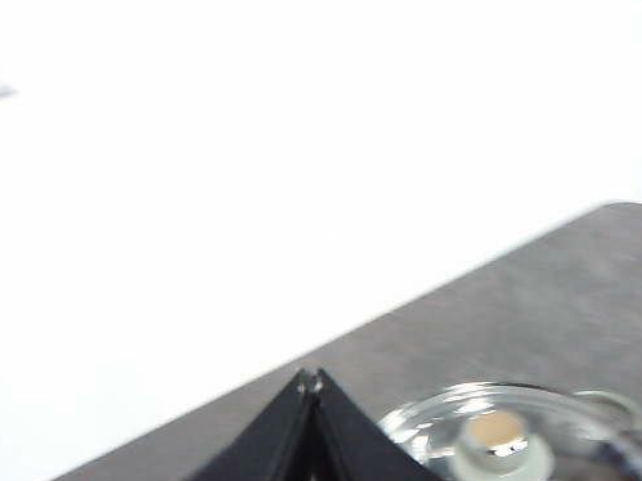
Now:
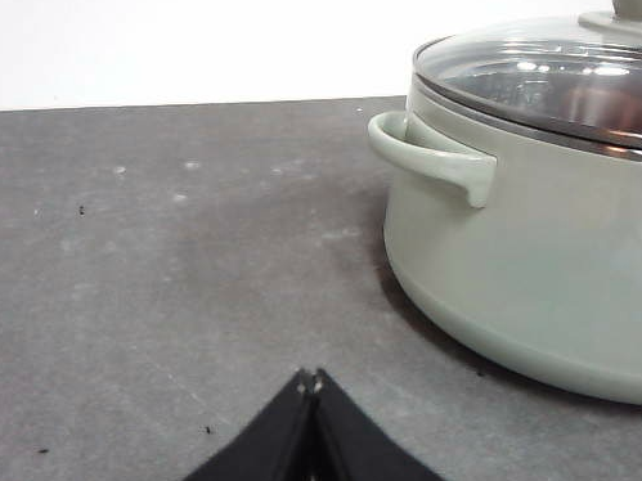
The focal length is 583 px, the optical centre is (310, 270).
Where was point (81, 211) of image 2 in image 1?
out of view
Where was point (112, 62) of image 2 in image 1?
[77, 418]
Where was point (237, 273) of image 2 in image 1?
out of view
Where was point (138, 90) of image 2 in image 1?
[105, 427]
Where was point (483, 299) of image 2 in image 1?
out of view
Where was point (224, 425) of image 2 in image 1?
out of view
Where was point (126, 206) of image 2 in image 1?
out of view
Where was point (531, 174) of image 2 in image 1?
out of view
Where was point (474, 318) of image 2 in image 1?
out of view
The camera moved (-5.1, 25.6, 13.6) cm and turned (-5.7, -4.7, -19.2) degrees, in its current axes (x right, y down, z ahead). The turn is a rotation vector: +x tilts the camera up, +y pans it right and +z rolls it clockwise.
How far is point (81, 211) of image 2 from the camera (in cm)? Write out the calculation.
Match in image 1: out of view, so can't triangulate
Depth ≈ 45.9 cm
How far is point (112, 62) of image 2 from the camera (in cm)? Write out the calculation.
Match in image 1: (77, 418)
Lens distortion: small
Without the rotation = (77, 418) rotated by (5.7, 4.7, 19.2) degrees = (108, 282)
Parallax in y = 282 − 62 = 220 px
Pixels from centre = 282 − 270 = 12 px
Depth = (focal length × move down − pixels from centre × move ahead) ÷ parallax = (583 × 25.6 − 12 × 13.6) ÷ 220 = (14924.8 − 163.2) ÷ 220 = 14761.6 ÷ 220 = 67.1 cm
